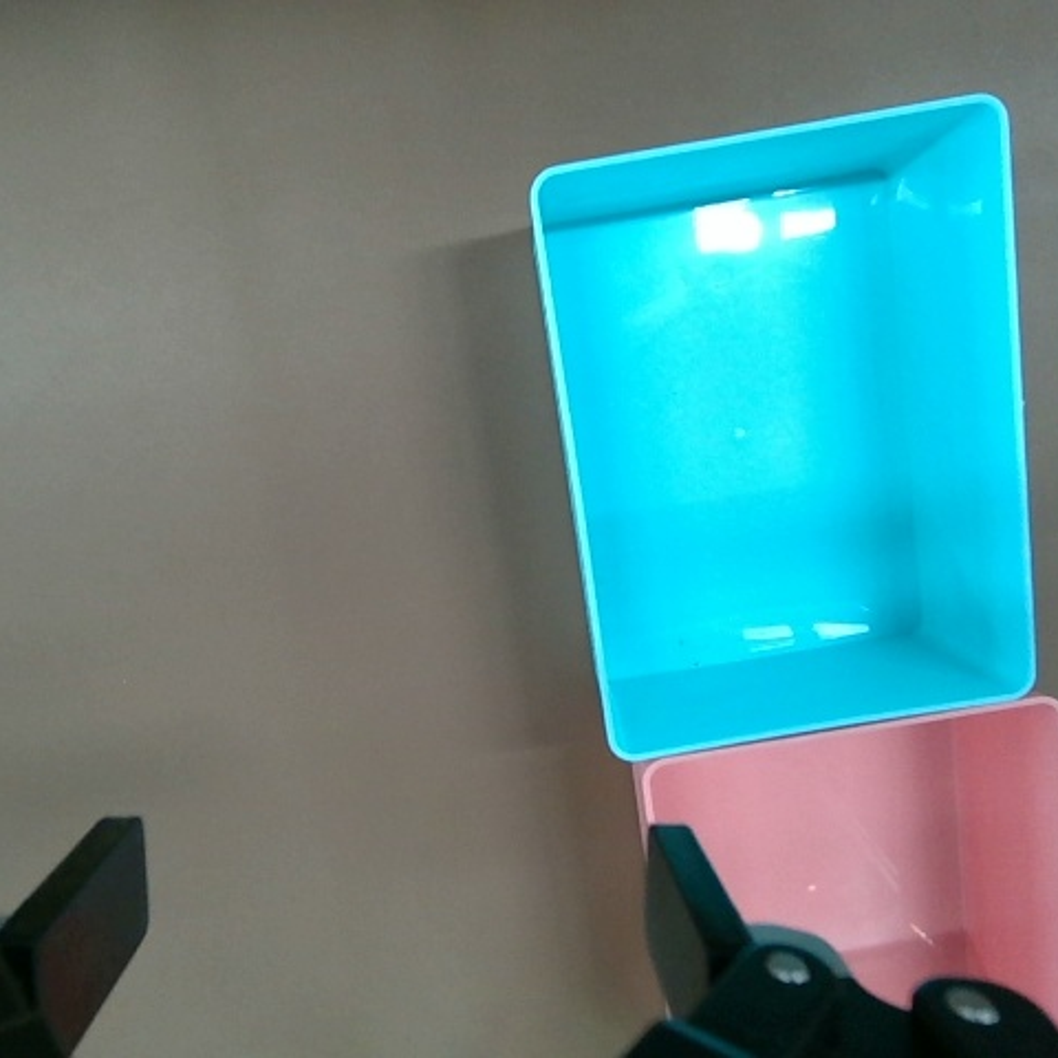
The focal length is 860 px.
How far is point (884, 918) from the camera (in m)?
0.600
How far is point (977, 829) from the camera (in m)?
0.568
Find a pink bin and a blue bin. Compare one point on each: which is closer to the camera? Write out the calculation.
Pink bin: pixel (907, 838), depth ~ 58.9 cm
Blue bin: pixel (779, 307), depth ~ 53.1 cm
Depths: 53.1 < 58.9
Closer to the camera: blue bin
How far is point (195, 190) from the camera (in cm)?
51.4
